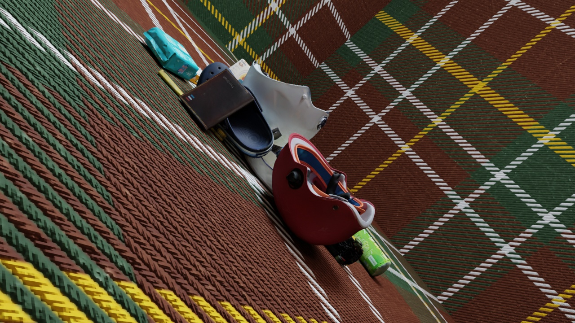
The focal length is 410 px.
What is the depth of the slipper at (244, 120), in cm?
90.0
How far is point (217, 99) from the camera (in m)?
0.832
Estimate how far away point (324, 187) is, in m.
0.767
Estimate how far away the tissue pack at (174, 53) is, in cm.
96.4
